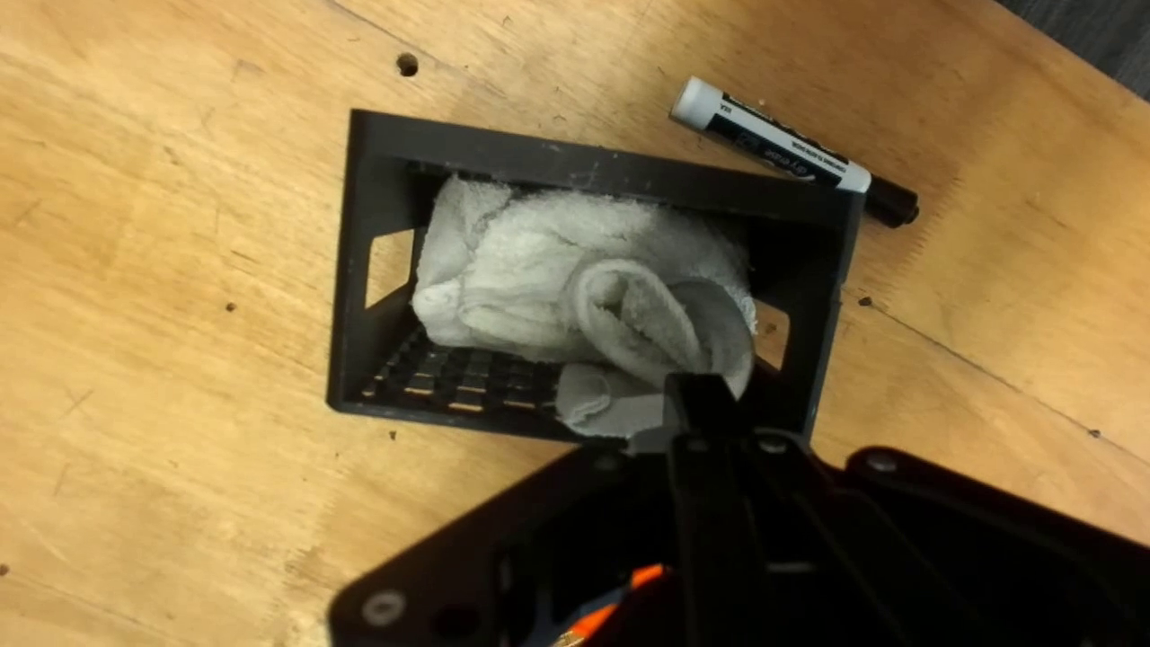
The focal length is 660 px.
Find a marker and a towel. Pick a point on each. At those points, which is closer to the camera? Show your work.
Marker: pixel (704, 110), depth ~ 27.9 cm
Towel: pixel (585, 279), depth ~ 18.5 cm
Compare the depths: 18.5 < 27.9
Closer to the camera: towel
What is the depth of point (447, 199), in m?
0.25
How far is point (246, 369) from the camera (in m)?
0.30
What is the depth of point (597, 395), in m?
0.18
